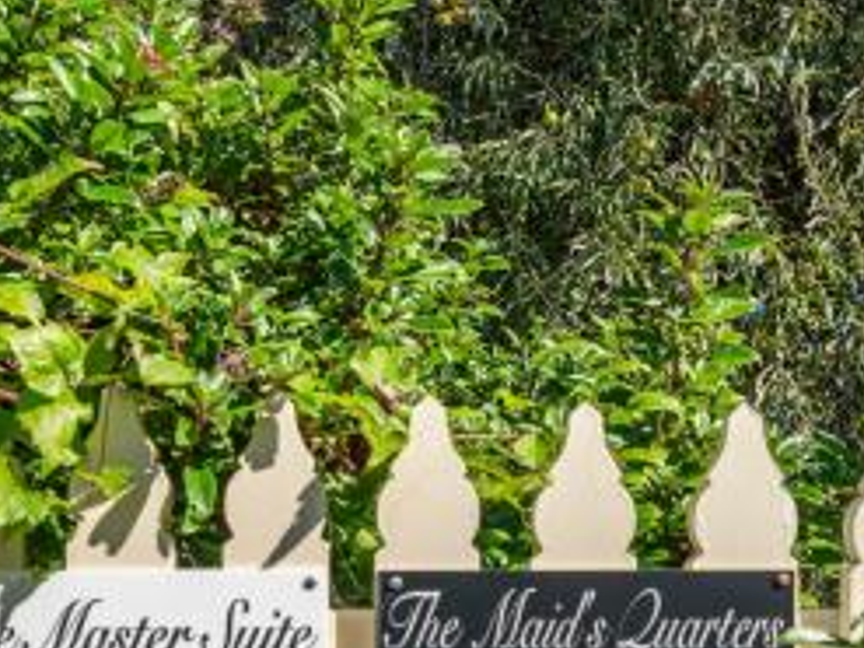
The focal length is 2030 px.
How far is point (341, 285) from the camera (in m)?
1.76
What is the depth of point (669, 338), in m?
1.72
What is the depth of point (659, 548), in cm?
153.3
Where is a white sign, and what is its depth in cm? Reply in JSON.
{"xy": [124, 639], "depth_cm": 142.3}
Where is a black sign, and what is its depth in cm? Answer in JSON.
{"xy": [582, 639], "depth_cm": 142.1}
